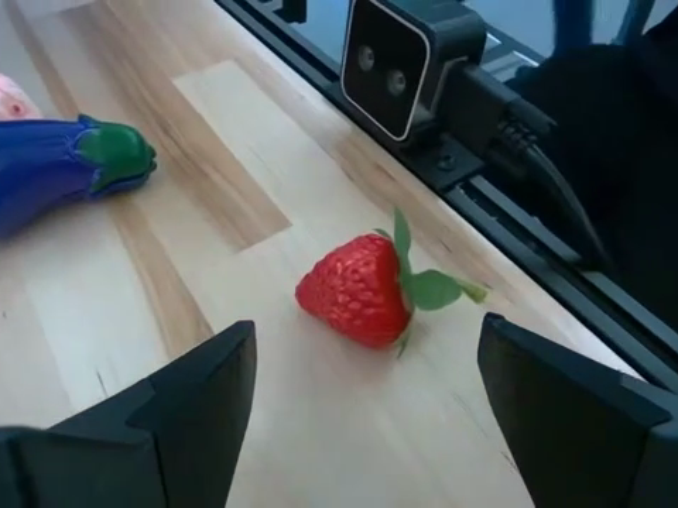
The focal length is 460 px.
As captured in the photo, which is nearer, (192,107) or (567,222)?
(567,222)

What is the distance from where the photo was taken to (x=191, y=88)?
0.225 metres

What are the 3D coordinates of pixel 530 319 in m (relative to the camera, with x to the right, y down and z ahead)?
(0.063, 0.022, 0.154)

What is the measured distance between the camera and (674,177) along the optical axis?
0.490 m

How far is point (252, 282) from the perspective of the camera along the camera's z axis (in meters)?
0.158

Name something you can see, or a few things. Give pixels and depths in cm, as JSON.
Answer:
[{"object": "red strawberry", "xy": [358, 288], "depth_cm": 12.9}]

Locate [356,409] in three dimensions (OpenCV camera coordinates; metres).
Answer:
(0.005, 0.045, 0.133)

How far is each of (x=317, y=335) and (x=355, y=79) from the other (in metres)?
0.111

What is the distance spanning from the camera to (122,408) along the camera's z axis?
0.062 m

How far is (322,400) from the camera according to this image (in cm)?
13.4

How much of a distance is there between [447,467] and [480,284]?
2.50 inches

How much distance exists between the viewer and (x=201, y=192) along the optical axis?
182 millimetres

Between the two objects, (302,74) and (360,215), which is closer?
(360,215)

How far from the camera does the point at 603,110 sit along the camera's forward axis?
560mm

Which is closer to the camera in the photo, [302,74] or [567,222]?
[567,222]

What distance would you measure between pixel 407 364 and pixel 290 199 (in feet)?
0.261

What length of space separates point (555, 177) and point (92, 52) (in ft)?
0.780

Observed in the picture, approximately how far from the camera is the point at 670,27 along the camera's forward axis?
544 mm
